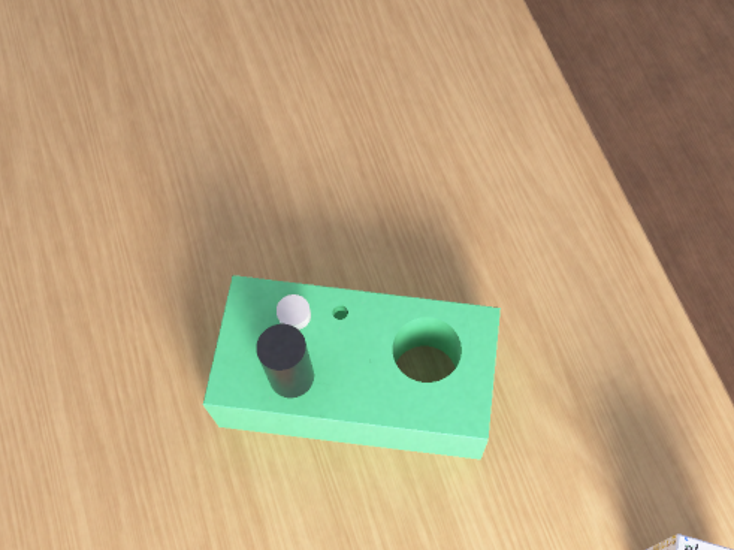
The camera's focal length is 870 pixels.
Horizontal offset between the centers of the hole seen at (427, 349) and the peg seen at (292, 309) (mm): 67
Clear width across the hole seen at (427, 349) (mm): 34
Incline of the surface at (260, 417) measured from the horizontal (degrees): 89
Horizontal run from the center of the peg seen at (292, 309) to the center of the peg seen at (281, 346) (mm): 31
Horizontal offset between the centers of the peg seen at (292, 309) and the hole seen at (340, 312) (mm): 22
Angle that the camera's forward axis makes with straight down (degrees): 25
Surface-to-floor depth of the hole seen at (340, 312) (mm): 7
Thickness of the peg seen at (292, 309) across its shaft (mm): 16
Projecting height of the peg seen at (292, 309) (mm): 7
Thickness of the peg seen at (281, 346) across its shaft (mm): 21
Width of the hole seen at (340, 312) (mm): 8
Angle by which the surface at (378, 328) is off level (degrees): 0
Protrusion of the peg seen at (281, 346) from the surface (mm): 41
